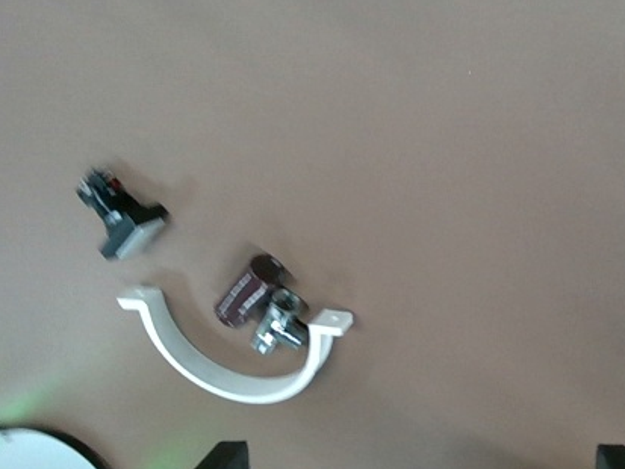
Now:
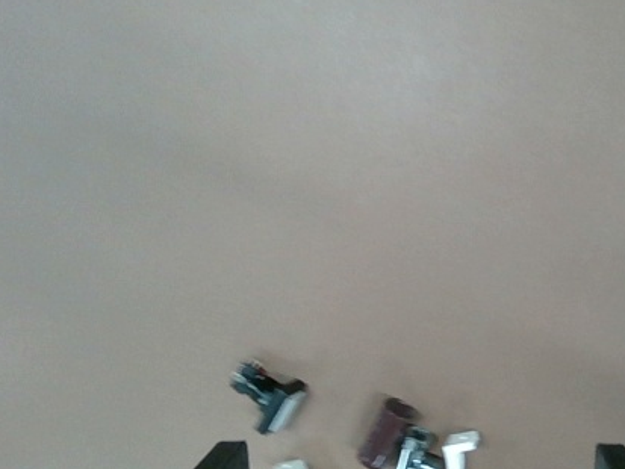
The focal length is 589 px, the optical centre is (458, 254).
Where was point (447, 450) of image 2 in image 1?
[313, 328]
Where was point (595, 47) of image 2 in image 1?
out of view
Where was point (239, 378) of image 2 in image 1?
[84, 188]
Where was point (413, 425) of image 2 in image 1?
[284, 289]
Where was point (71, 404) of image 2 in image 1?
out of view
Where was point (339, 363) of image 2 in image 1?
[209, 199]
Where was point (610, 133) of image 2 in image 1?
[606, 4]
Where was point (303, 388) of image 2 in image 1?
[164, 215]
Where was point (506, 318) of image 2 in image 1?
[411, 203]
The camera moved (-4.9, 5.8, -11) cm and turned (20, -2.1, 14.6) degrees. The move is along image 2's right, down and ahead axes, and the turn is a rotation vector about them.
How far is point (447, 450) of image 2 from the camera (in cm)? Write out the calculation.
In image 1: (313, 328)
Lens distortion: small
Without the rotation = (313, 328) rotated by (-20, 2.1, -14.6) degrees = (373, 590)
Parallax in y = 590 - 450 = 140 px
Pixels from centre = 590 - 254 = 336 px
Depth = (focal length × move down - pixels from centre × move ahead) / parallax = (589 × 5.8 - 336 × (-11)) / 140 = (3416.2 - (-3696)) / 140 = 7112.2 / 140 = 50.8 cm
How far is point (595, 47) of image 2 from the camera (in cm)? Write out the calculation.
In image 1: out of view, so can't triangulate
Depth by eye ≈ 46.6 cm
